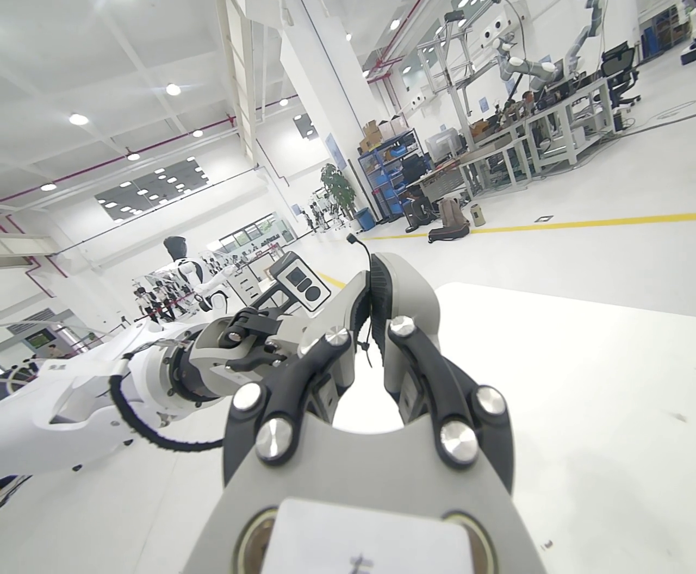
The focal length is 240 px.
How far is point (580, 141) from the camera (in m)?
3.326
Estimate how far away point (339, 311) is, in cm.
10.3
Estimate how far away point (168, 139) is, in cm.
638.8
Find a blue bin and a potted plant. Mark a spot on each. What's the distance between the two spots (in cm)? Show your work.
Blue bin: at (363, 216), depth ≈ 559.6 cm
Potted plant: at (334, 182), depth ≈ 559.0 cm
Difference across the image ≈ 103.0 cm
Depth difference = 559.6 - 559.0 = 0.6 cm
Total distance = √(difference across the image² + depth difference²) = √(103.0² + 0.6²) = 103.0 cm
